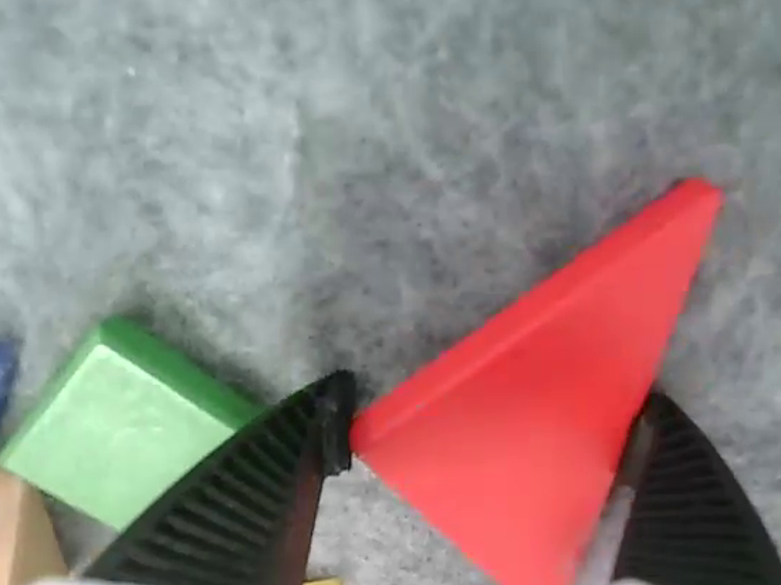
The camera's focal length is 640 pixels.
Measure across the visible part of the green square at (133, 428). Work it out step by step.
Physical size ≈ 3.6 cm
Edge pixels: (74, 509), (186, 358)
Size in the image = √((186 - 74)² + (509 - 358)²) = 188 px
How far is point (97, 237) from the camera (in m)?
0.105
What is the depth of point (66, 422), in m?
0.110
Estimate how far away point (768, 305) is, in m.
0.107
